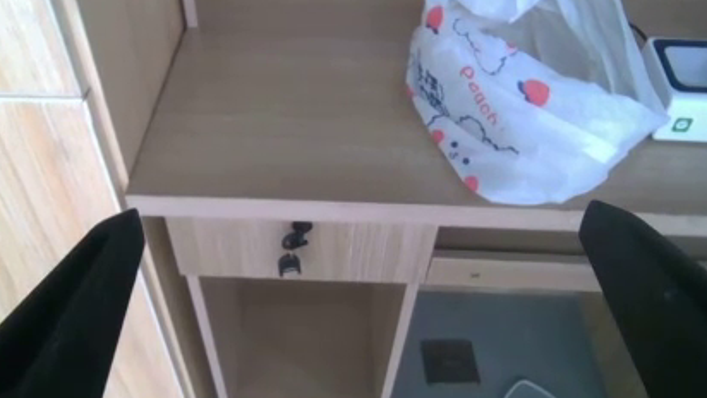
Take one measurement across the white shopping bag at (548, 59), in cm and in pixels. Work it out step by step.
Physical size ≈ 22.5 cm
Edges: (417, 109), (628, 29)
Apparent size = √((628 - 417)² + (109 - 29)²) = 226 px
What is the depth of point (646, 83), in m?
0.525
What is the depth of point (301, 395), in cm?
96.1
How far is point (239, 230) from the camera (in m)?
0.564
